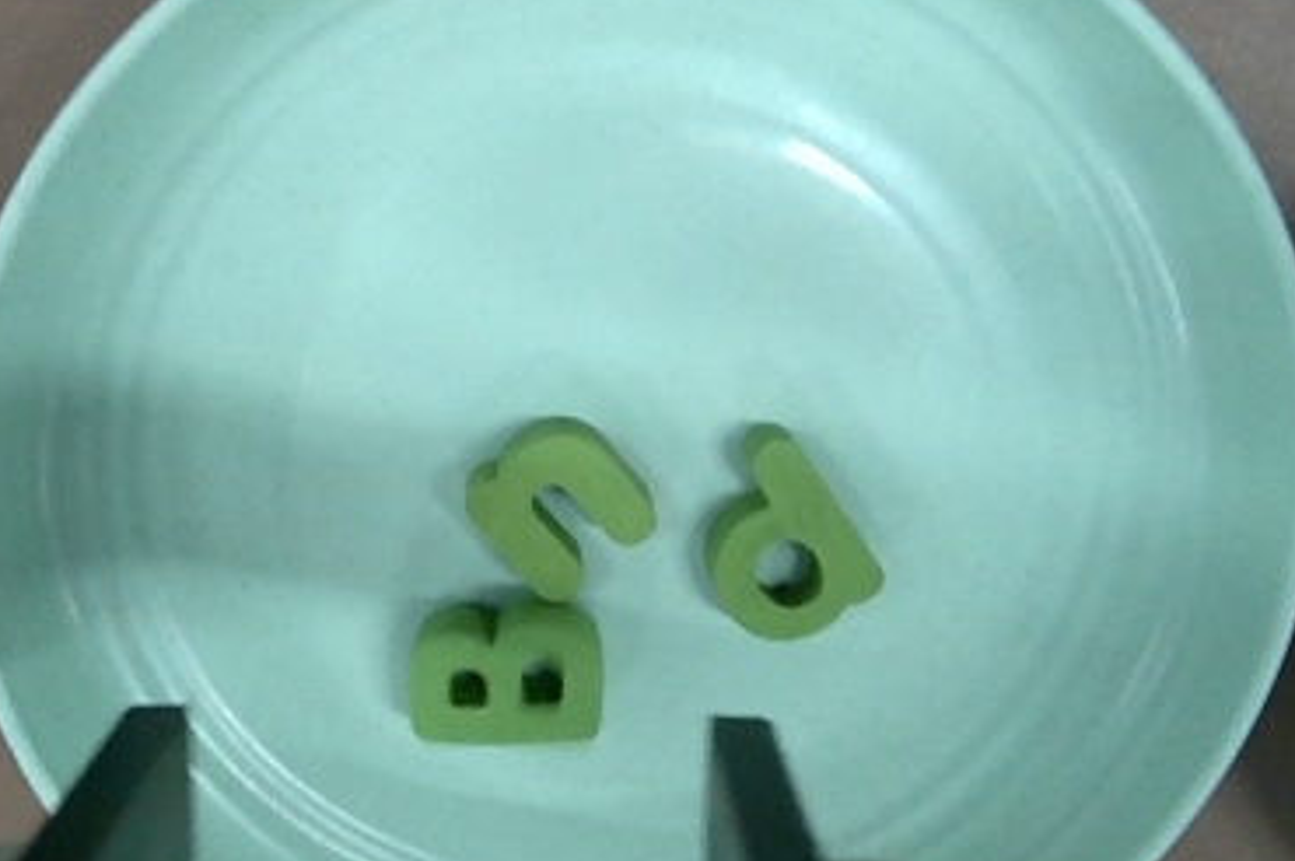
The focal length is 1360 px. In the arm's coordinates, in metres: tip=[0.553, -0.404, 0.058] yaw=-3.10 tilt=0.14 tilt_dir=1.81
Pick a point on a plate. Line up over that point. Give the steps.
Plate: at (680, 131)
Spot straight below the gripper: (457, 630)
Error right in the picture ≈ 0.035 m
Error up in the picture ≈ 0.077 m
Picture right, in the arm's axes = (cos(yaw), sin(yaw)) = (cos(-3.10), sin(-3.10)) = (-0.999, -0.042)
Picture up, in the arm's axes = (-sin(yaw), cos(yaw)) = (0.042, -0.999)
Move = error right * picture right + error up * picture up = 0.035 * (-0.999, -0.042) + 0.077 * (0.042, -0.999) = (-0.032, -0.078) m
Goal = tip + move = (0.553, -0.404) + (-0.032, -0.078) = (0.521, -0.482) m
Length of the move = sqrt((-0.032)^2 + (-0.078)^2) = 0.084 m
Lined up already (within 0.02 m)? 0.084 >= 0.02, so no
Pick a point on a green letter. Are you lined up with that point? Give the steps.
Green letter: at (827, 575)
Spot straight below the gripper: (457, 630)
Error right in the picture ≈ 0.057 m
Error up in the picture ≈ 0.009 m
Picture right, in the arm's axes = (cos(yaw), sin(yaw)) = (cos(-3.10), sin(-3.10)) = (-0.999, -0.042)
Picture up, in the arm's axes = (-sin(yaw), cos(yaw)) = (0.042, -0.999)
Move = error right * picture right + error up * picture up = 0.057 * (-0.999, -0.042) + 0.009 * (0.042, -0.999) = (-0.057, -0.011) m
Goal = tip + move = (0.553, -0.404) + (-0.057, -0.011) = (0.496, -0.415) m
Length of the move = sqrt((-0.057)^2 + (-0.011)^2) = 0.058 m
Lined up (within 0.02 m)? 0.058 >= 0.02, so no
